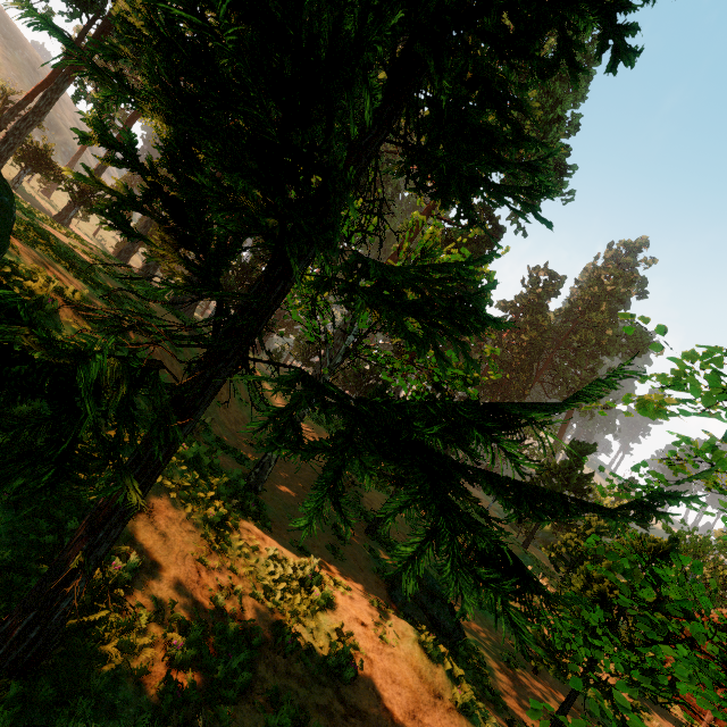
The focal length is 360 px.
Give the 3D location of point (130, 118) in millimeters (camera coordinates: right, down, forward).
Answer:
(-23179, -24307, 36094)

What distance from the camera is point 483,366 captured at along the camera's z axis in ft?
228

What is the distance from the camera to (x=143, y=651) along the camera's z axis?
525 cm

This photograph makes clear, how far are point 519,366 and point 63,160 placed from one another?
320 ft

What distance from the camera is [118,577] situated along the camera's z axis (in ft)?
19.3

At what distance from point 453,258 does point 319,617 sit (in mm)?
11061

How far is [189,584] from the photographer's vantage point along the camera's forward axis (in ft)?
22.0

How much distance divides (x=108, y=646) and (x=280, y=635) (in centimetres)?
296

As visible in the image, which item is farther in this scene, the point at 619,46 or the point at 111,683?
the point at 111,683

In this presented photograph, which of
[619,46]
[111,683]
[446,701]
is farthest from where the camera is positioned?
[446,701]

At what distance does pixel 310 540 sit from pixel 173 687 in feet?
23.2

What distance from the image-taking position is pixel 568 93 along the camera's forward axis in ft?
123

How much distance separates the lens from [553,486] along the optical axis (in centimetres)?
3169

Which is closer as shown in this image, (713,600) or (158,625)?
(713,600)

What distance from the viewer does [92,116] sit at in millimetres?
4883

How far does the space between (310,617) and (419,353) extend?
6461mm

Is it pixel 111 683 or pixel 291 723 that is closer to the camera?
pixel 111 683

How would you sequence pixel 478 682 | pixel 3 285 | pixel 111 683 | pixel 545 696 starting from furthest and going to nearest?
pixel 545 696, pixel 478 682, pixel 111 683, pixel 3 285

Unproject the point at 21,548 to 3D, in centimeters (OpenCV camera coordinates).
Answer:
(-493, 266, 523)

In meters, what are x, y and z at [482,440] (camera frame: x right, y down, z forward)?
(0.85, 0.55, 2.60)

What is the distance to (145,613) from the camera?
568 centimetres

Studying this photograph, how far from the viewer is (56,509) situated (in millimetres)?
6043

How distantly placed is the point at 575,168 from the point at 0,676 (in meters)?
43.4
